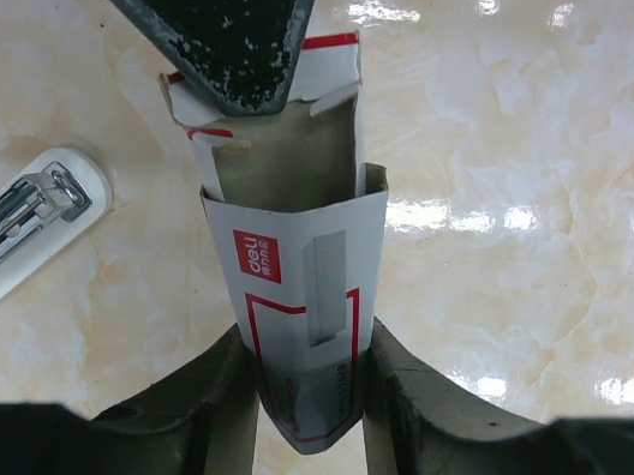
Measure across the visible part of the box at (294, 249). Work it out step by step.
True size: about 3.3 cm
Edges: (224, 269), (383, 226)
Size in the image = sqrt((383 - 224)^2 + (269 - 226)^2) = 165 px
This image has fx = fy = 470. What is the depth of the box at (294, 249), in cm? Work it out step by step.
Distance = focal length * true size / size in the image = 470 * 3.3 / 165 = 9.4 cm
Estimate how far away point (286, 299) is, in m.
0.093
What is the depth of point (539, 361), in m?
0.200
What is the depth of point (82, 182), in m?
0.168
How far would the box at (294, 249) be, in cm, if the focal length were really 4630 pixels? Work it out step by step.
Distance = focal length * true size / size in the image = 4630 * 3.3 / 165 = 92.6 cm
